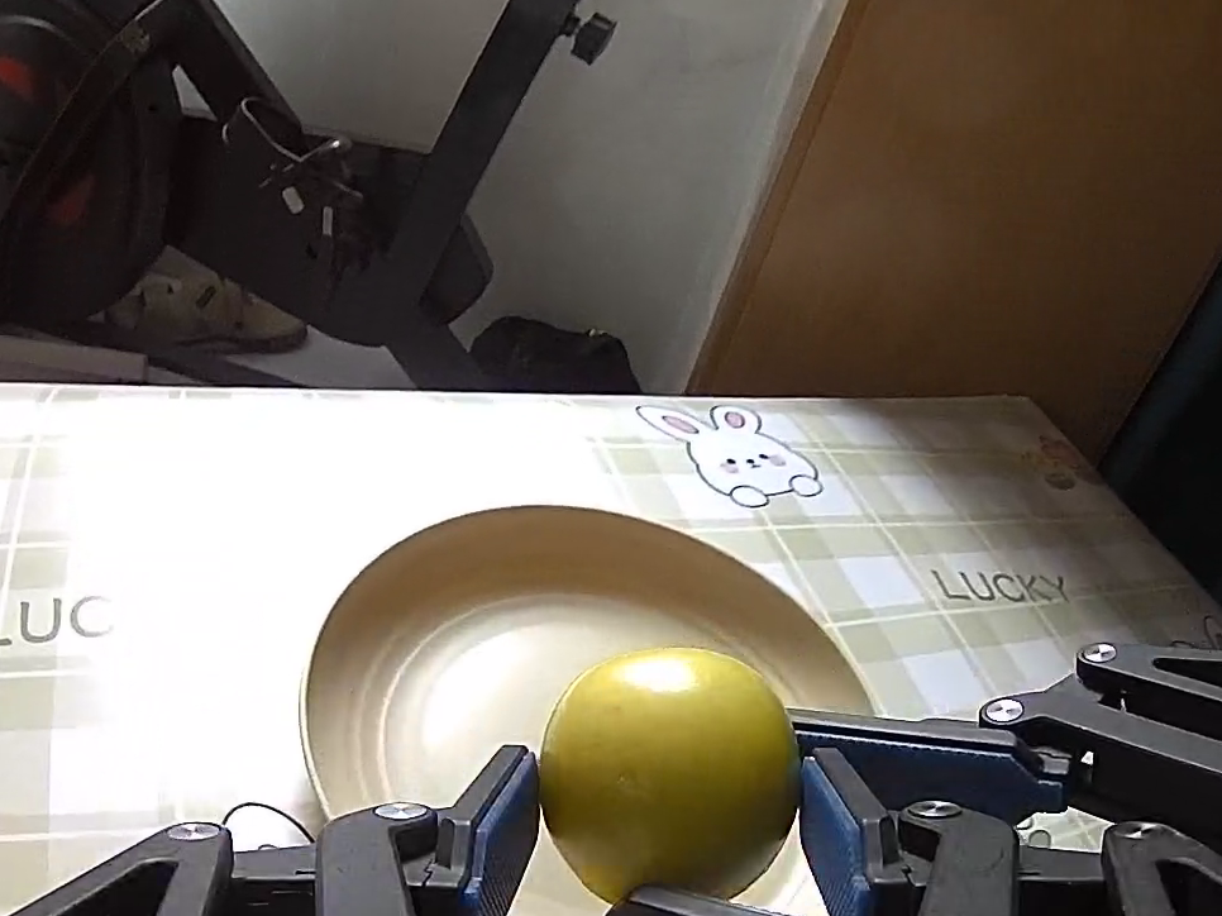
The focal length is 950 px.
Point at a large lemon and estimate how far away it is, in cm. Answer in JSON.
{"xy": [666, 750], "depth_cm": 14.1}
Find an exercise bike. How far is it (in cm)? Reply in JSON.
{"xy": [82, 162], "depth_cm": 89.0}
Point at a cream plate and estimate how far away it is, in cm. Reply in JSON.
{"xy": [447, 653], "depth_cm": 31.6}
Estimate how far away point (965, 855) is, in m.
0.095
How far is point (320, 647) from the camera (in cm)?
27.7
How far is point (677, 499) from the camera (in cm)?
43.4
